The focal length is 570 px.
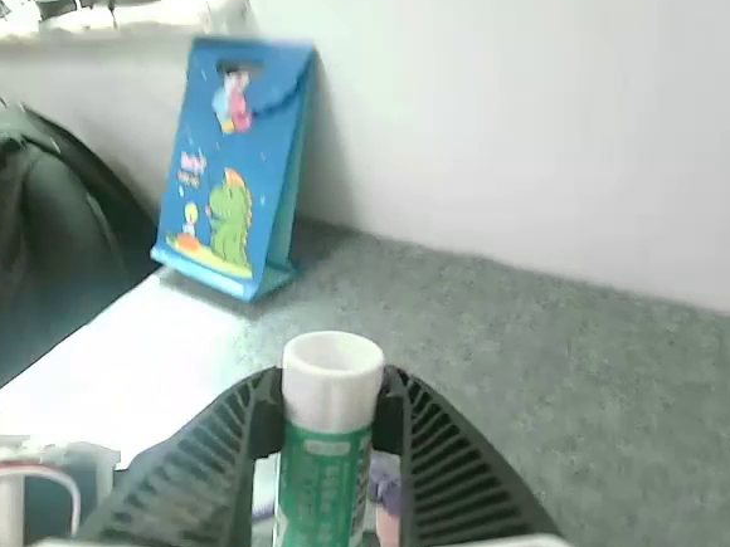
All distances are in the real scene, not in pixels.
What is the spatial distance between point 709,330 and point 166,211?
591 millimetres

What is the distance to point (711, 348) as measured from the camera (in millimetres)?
453

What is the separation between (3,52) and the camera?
0.981m

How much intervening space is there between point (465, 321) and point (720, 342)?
20.6 cm

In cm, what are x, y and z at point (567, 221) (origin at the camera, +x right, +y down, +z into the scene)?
(18.6, -4.7, 52.2)

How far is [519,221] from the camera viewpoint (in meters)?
0.554

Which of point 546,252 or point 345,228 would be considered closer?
point 546,252

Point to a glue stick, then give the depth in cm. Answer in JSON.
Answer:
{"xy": [325, 457], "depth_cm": 11.9}

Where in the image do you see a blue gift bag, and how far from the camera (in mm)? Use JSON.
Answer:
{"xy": [237, 167], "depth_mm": 632}

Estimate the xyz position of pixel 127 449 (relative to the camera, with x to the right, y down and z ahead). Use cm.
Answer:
(-20.9, 15.5, 50.2)

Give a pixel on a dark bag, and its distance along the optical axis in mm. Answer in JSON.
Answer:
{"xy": [25, 235], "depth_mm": 843}

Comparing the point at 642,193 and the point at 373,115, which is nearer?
the point at 642,193

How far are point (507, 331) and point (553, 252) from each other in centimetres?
9.6

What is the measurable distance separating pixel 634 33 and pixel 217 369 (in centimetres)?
45.5

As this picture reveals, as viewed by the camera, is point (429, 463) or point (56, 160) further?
point (56, 160)

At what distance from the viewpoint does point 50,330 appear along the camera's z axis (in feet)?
2.956

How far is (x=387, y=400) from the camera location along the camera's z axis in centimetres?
11.9

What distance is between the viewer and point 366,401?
0.118 meters

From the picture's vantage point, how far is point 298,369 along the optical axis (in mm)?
115

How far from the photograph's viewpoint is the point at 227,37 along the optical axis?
642 mm
